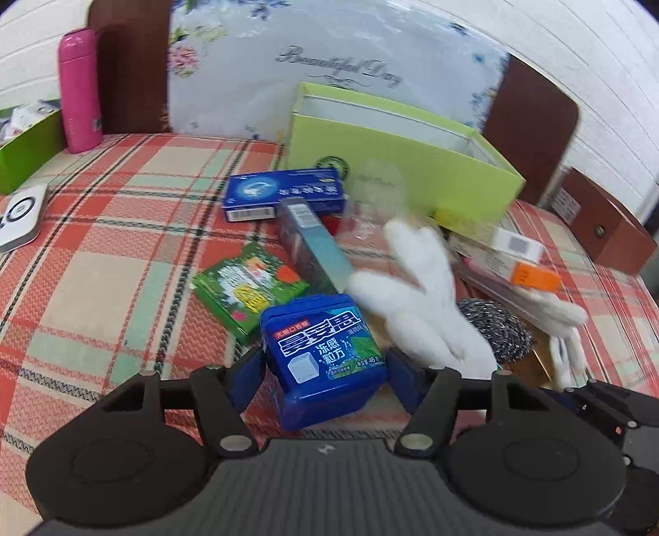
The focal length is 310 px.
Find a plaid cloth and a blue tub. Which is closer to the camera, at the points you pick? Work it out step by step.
Plaid cloth: at (103, 255), depth ≈ 21.0 cm
Blue tub: at (323, 355), depth ≈ 13.0 cm
Compare the depths: 13.0 < 21.0
Closer: blue tub
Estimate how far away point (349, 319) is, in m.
0.143
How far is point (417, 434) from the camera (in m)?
0.063
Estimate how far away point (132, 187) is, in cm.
27.6
